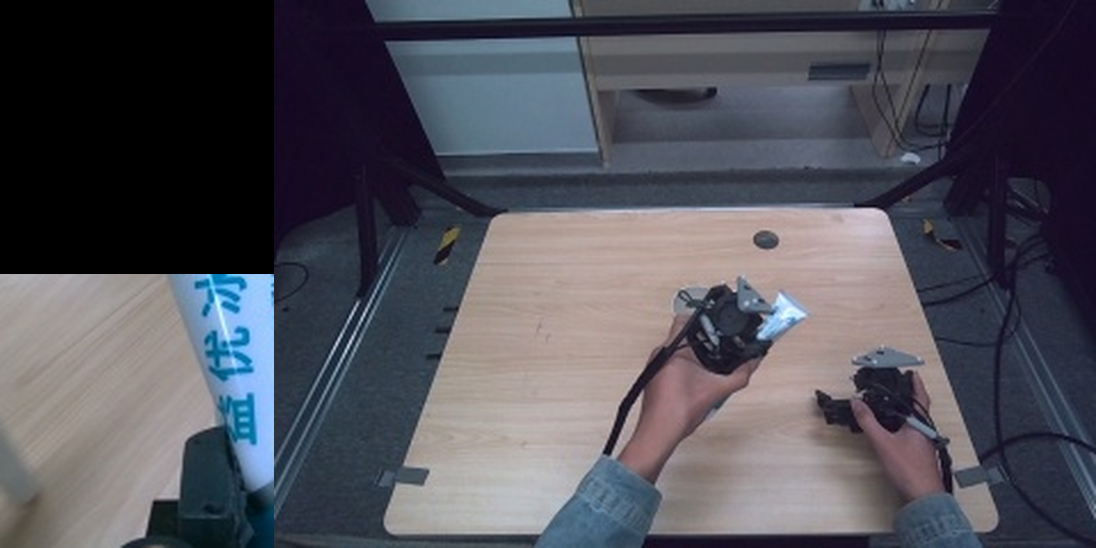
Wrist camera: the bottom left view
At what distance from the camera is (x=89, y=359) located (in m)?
0.317

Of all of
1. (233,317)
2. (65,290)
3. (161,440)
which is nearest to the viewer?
(233,317)

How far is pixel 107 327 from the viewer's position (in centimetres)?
32.7

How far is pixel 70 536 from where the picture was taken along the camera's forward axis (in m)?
0.267

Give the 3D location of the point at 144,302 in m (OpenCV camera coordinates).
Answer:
(0.006, -0.066, 0.332)

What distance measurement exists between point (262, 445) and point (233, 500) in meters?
0.014

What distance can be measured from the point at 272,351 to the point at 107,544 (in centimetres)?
19.2

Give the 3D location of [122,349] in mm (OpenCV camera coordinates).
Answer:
(-7, -35, 317)

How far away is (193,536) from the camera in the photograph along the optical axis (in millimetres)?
76

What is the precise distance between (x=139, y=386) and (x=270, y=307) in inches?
8.50

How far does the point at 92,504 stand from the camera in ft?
0.896

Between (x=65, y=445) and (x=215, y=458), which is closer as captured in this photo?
(x=215, y=458)

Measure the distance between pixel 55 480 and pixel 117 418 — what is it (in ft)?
0.151

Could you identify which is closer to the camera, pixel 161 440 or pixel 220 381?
pixel 220 381

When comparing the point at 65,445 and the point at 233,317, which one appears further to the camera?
the point at 65,445

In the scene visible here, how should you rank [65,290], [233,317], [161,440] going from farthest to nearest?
1. [65,290]
2. [161,440]
3. [233,317]

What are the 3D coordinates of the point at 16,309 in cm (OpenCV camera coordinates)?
(-7.2, -6.1, 34.2)

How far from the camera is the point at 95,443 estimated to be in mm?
290

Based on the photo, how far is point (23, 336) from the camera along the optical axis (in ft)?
1.087

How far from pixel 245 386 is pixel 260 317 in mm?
12

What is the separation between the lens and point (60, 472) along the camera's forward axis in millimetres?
284

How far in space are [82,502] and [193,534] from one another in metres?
0.204

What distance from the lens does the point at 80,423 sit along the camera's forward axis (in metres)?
0.297
